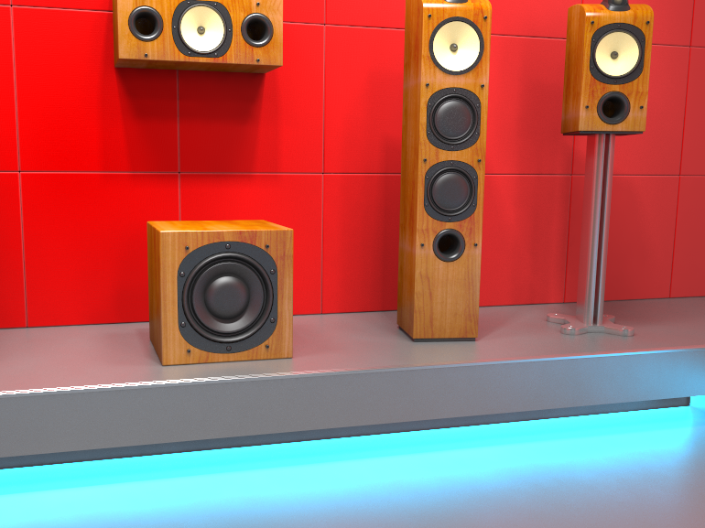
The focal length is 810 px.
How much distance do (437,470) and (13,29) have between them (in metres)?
1.81

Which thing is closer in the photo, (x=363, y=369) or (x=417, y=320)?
(x=363, y=369)

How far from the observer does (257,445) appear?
89.0 inches

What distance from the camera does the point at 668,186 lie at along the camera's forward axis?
10.9 feet

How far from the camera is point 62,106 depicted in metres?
2.54

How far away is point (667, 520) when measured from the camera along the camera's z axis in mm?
1846

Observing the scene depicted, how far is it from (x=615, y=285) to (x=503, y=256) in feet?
1.74

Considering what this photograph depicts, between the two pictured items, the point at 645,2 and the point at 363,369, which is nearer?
the point at 363,369

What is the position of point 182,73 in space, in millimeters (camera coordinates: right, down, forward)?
(-554, -620, 2648)

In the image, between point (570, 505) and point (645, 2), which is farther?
point (645, 2)

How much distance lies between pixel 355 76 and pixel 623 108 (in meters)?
0.89

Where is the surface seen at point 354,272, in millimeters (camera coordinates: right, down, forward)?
(7, 30, 2932)

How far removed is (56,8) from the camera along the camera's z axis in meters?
2.50

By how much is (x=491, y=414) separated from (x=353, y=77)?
127 centimetres

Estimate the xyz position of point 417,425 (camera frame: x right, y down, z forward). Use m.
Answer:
(0.20, 0.48, 2.42)

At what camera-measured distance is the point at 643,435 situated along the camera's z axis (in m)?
2.43

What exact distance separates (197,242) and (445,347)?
81cm

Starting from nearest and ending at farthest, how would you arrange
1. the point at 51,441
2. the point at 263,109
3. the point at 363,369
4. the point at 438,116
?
the point at 51,441, the point at 363,369, the point at 438,116, the point at 263,109

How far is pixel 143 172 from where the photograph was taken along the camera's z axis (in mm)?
2646

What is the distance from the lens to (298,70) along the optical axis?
2.77 meters

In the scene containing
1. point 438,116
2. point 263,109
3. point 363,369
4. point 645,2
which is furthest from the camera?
point 645,2

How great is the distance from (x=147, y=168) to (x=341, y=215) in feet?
2.26

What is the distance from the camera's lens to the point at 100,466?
2.07 m
